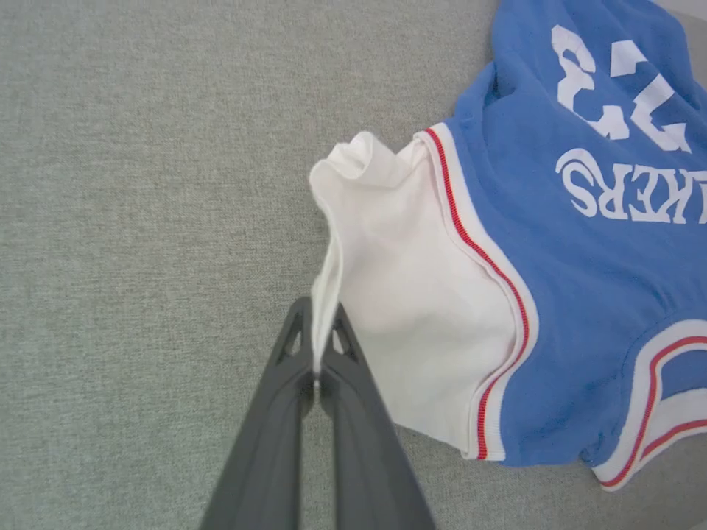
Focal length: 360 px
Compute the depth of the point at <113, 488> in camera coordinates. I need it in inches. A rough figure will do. 5
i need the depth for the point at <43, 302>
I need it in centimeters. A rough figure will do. 13
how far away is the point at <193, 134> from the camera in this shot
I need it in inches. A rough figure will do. 7
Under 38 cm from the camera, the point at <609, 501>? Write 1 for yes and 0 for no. 1
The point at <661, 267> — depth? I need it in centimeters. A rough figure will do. 22
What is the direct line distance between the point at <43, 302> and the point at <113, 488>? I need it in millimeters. 76
